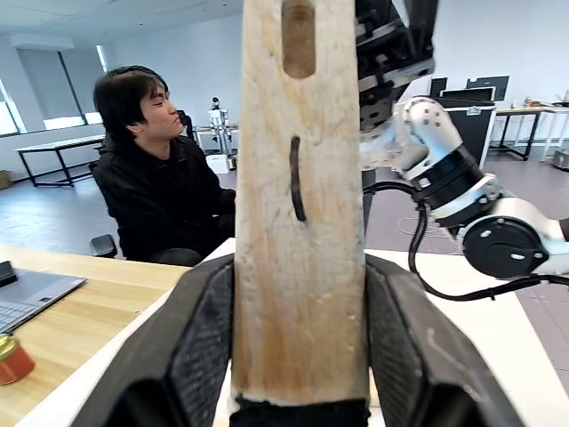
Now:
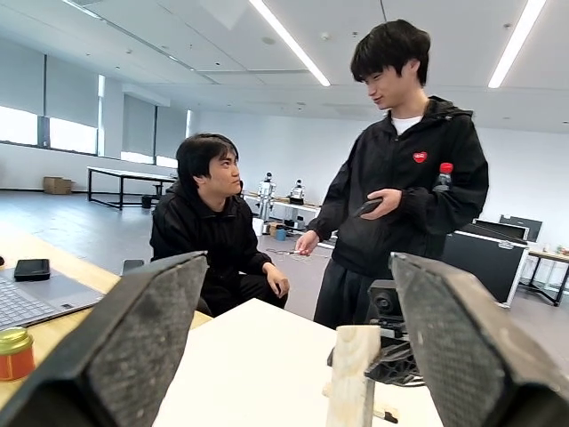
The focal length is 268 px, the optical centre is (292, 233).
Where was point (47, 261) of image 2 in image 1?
[8, 262]
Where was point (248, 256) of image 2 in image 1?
[215, 197]
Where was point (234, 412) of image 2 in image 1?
hidden
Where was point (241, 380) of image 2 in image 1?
hidden
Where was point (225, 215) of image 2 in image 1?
[176, 161]
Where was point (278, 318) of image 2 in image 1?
hidden
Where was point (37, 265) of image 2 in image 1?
[2, 270]
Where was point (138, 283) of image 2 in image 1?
on the gripper
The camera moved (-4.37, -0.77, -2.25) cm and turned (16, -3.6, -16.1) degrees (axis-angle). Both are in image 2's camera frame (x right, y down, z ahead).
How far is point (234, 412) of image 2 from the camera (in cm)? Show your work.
Same point in image 1: hidden, so can't triangulate
Estimated depth ≈ 41.7 cm
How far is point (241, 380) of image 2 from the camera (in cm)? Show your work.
Same point in image 1: hidden, so can't triangulate
Estimated depth ≈ 48.3 cm
